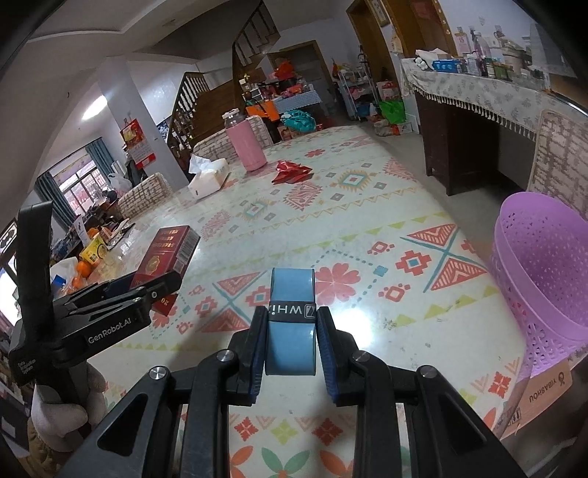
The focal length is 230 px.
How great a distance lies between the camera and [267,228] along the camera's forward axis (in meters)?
0.345

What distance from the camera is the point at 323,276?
0.235 metres

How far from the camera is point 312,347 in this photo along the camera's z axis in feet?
0.333

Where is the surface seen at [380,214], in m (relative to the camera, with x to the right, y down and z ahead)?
(0.116, -0.050, 0.271)

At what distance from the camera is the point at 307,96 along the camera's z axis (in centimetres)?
239.5

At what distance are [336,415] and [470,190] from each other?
5.956 feet

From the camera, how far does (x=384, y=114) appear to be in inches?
92.24

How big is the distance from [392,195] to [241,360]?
299 mm

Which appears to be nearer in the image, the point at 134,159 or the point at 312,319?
the point at 312,319

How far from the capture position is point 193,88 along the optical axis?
3.566m

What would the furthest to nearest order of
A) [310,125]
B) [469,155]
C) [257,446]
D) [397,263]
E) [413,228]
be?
[310,125] → [469,155] → [413,228] → [397,263] → [257,446]

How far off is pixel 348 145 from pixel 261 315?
51.0cm

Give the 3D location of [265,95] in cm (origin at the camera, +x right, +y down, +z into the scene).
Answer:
(-33.4, -217.7, 254.3)

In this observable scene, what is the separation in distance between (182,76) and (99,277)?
551.8 cm

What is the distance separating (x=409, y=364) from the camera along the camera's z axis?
0.450 feet

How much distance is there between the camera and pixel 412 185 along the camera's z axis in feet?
0.954

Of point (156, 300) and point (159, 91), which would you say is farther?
point (159, 91)

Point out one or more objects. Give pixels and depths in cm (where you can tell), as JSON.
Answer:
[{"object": "table", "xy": [349, 229], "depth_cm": 27.2}, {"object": "purple perforated basket", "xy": [543, 279]}, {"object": "cardboard box", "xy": [543, 389]}]
